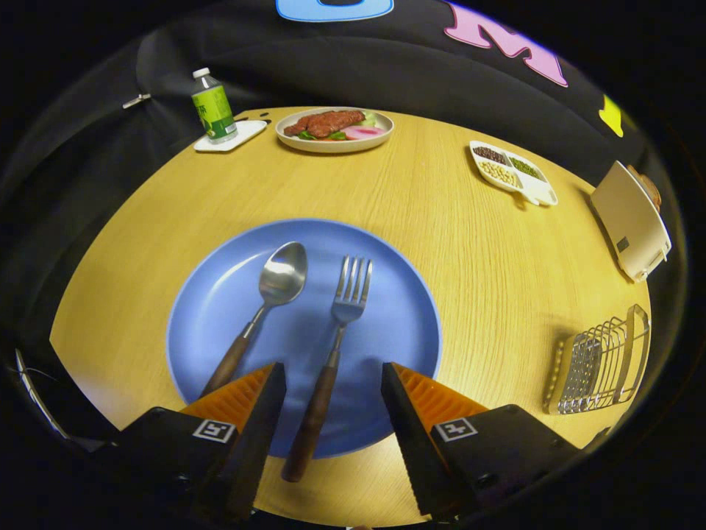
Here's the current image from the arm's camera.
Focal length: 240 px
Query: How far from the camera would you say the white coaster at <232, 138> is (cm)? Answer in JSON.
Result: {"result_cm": 38.2}
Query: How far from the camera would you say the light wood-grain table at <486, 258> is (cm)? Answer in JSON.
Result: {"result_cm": 22.4}
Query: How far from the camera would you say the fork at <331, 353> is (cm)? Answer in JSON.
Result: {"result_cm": 16.1}
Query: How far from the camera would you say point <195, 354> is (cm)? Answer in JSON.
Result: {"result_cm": 15.2}
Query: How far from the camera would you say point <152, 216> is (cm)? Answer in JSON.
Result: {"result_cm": 26.9}
